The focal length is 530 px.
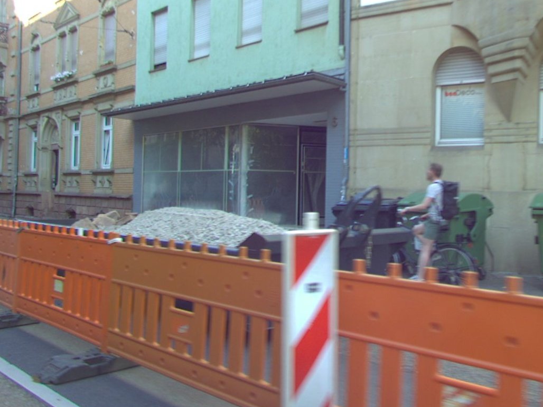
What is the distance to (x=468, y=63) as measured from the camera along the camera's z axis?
954 cm

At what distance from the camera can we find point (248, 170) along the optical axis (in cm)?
1350

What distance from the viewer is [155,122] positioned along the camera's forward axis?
16535mm

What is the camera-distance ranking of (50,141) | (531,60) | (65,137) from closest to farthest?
(531,60), (65,137), (50,141)

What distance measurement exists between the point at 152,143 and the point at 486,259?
12.7 metres

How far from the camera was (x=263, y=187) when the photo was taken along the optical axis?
44.6ft

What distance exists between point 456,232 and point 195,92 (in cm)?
969

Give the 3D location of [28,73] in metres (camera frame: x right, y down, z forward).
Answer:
(-11.17, -5.89, 25.42)

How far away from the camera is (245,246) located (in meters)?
6.05

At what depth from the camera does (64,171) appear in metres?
21.9

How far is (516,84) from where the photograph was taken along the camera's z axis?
27.2 ft

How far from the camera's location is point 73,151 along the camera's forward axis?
22.0m

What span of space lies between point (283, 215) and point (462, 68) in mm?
5948

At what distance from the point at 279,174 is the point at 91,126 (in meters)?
9.57

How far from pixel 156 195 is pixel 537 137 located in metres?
12.1

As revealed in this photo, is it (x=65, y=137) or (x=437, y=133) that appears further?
(x=65, y=137)

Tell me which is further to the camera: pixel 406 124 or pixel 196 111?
pixel 196 111

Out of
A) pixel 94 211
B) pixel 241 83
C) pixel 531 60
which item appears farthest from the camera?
pixel 94 211

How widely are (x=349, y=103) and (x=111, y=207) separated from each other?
10849 millimetres

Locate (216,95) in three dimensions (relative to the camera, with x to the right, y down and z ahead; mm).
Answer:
(-1265, -2483, 12505)

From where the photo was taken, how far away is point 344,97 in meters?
10.8

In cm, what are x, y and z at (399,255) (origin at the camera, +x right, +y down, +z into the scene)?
(156, 61, 630)
